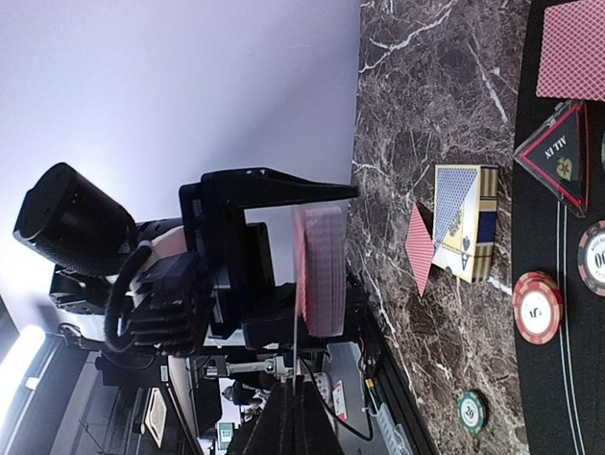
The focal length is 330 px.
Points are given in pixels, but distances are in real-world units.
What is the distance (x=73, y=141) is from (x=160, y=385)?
0.762m

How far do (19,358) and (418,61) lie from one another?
3.198 feet

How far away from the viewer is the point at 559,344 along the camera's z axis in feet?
0.503

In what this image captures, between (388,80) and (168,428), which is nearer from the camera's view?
(388,80)

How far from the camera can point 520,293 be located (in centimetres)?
17.9

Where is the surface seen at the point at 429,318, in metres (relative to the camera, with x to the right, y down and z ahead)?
(0.138, 0.098, 0.329)

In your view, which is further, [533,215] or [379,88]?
[379,88]

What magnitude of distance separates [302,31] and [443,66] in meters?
0.333

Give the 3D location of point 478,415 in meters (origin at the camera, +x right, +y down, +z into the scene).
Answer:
(0.150, 0.157, 0.219)

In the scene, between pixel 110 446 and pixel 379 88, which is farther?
pixel 110 446

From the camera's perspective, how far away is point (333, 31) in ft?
1.696

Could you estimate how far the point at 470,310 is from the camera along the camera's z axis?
0.258 meters

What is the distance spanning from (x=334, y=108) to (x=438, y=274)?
38.4cm

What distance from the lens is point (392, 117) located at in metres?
0.404

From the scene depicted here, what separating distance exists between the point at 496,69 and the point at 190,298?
25.7cm

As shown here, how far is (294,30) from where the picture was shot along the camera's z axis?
1.673ft

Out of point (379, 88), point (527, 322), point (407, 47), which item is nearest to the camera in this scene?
point (527, 322)

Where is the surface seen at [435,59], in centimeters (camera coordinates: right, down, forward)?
(13.6, -16.9, 28.5)

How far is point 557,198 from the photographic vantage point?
16.0 cm

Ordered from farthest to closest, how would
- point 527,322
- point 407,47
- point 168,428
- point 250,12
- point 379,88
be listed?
point 168,428, point 250,12, point 379,88, point 407,47, point 527,322

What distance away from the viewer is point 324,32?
517mm

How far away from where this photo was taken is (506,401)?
196 millimetres

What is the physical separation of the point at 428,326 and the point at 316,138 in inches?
15.73
